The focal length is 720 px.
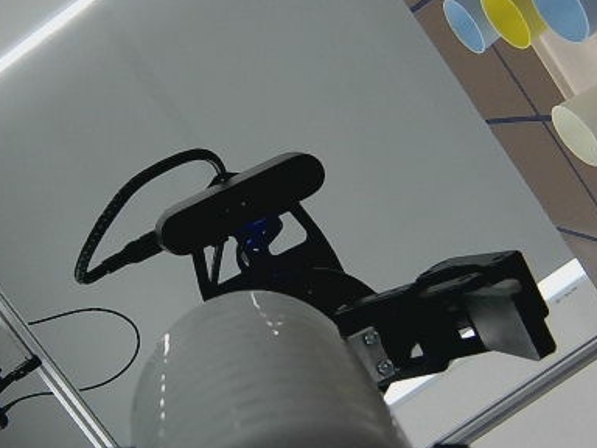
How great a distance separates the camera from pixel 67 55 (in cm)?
234.1

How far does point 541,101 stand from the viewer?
3.468 ft

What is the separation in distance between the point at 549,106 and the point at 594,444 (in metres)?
1.96

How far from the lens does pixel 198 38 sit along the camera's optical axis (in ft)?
7.80

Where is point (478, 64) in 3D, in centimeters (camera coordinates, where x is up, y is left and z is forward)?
(25.2, -28.2, 117.3)

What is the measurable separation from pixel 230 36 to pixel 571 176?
4.930ft

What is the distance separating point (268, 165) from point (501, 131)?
1.01 m

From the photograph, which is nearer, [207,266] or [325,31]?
[207,266]

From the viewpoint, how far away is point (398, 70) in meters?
2.46

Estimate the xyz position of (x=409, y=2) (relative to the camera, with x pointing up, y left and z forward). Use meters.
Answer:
(0.383, -0.191, 1.271)

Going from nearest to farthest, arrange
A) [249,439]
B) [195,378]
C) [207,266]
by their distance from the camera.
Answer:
[249,439], [195,378], [207,266]

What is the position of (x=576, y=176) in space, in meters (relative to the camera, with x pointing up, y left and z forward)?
(0.072, -0.416, 1.132)

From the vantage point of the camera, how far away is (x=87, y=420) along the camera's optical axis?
53.06 inches

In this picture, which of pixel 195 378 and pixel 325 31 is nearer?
pixel 195 378

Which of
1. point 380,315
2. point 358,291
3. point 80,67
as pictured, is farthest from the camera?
point 80,67

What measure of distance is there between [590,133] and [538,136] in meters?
0.39

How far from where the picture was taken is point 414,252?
255.4 centimetres

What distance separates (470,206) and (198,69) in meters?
1.04

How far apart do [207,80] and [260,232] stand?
2.11m

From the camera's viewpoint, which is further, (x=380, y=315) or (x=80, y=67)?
(x=80, y=67)

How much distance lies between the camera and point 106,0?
2330mm

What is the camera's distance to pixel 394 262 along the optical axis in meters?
2.55

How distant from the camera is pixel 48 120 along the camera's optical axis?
2363mm
